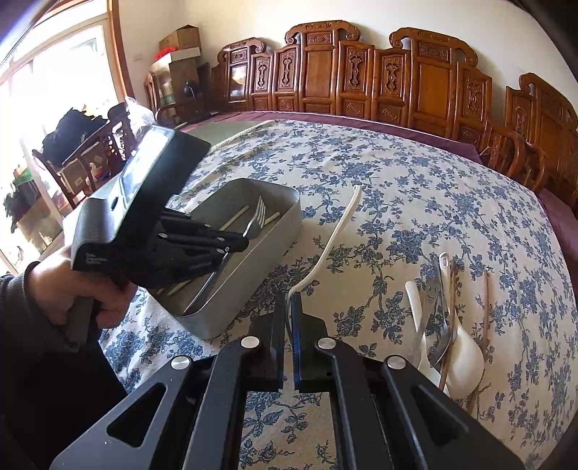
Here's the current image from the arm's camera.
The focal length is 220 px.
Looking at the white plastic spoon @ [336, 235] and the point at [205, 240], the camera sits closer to the point at [205, 240].
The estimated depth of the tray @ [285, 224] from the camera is 25.4 centimeters.
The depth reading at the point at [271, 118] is 121.7 centimeters.
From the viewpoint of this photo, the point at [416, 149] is 48.9 centimeters away.
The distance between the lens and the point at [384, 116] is 102.9 centimeters.
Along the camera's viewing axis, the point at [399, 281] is 23.1 centimeters out.
